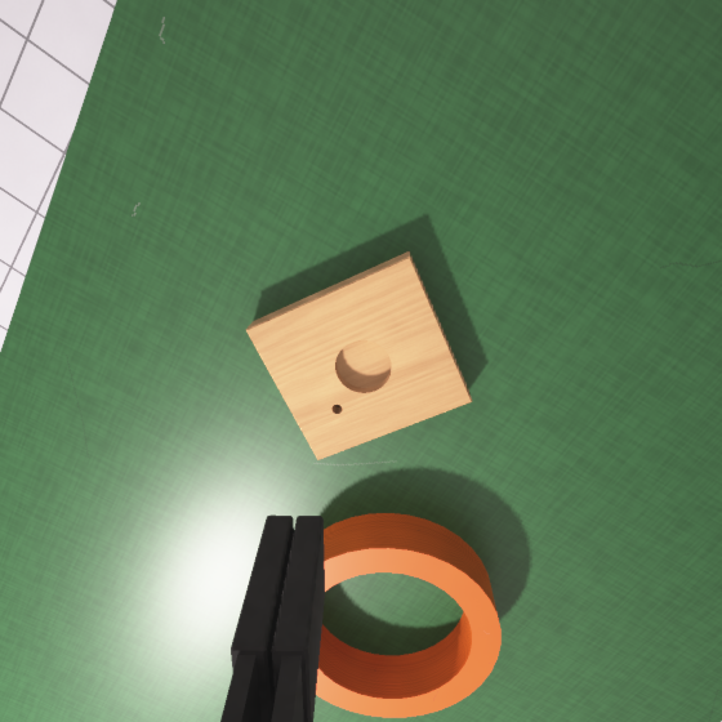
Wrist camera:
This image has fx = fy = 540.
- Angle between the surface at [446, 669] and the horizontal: 90 degrees
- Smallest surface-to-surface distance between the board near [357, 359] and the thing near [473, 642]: 3.9 cm
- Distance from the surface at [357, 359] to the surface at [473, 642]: 14.0 cm
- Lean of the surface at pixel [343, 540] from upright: 0 degrees
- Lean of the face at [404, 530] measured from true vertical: 0 degrees
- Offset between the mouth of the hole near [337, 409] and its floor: 0.6 cm
